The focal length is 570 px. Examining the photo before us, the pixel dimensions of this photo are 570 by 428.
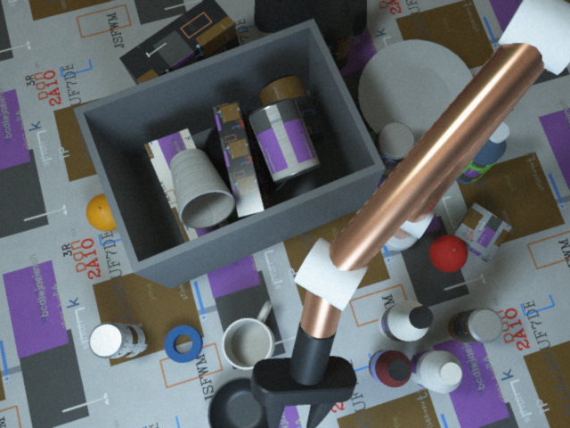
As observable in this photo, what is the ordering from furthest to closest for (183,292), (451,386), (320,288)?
(183,292) > (451,386) > (320,288)

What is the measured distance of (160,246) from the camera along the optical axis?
39.62 inches

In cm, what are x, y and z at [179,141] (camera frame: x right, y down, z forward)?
(-16.8, -11.6, 91.8)

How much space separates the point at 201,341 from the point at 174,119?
37.8cm

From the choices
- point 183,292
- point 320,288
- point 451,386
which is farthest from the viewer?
point 183,292

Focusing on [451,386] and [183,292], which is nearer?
[451,386]

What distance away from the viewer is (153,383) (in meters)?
0.965

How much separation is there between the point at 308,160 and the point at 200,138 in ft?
1.020

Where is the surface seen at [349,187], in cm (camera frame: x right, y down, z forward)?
(9.5, -3.9, 83.0)

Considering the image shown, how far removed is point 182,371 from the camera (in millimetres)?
968

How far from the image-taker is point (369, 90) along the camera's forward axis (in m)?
1.058

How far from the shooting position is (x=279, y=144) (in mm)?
812

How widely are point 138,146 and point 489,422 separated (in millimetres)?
765

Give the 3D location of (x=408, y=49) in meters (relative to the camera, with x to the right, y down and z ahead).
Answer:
(0.236, -0.315, 1.073)

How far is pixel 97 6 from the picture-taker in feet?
3.706

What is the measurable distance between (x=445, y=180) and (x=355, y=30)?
0.500m

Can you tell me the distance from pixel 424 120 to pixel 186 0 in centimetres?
52.2

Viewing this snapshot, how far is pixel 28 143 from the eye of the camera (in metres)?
1.070

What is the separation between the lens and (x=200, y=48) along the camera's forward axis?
34.65 inches

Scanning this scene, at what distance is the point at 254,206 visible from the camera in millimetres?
859

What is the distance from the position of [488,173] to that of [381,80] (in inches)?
10.46

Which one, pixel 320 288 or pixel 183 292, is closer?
pixel 320 288
